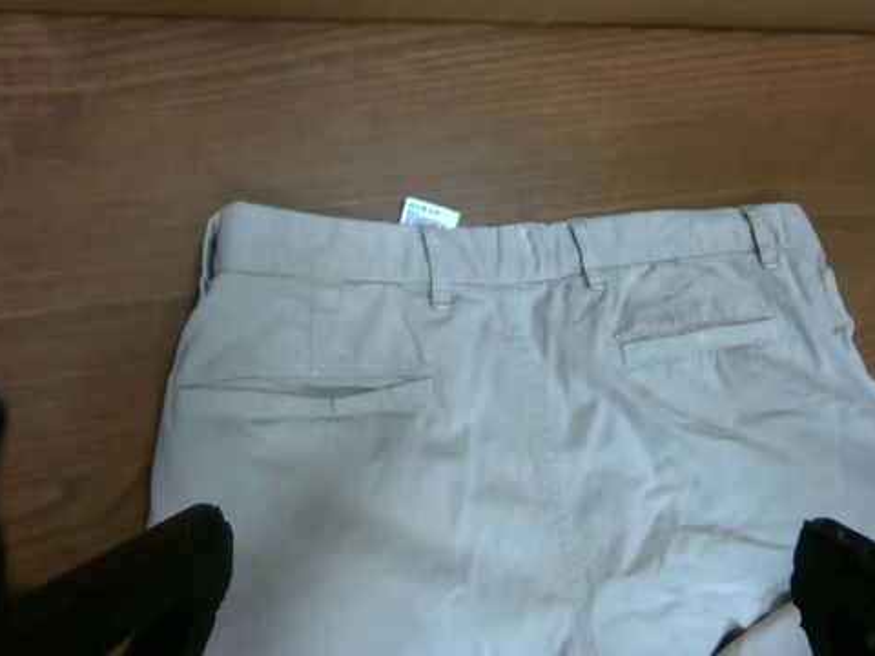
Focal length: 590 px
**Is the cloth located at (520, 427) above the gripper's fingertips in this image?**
yes

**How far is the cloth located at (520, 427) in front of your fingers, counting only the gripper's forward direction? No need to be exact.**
~25 centimeters

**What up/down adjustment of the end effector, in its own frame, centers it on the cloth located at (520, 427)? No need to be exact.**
16 centimeters down

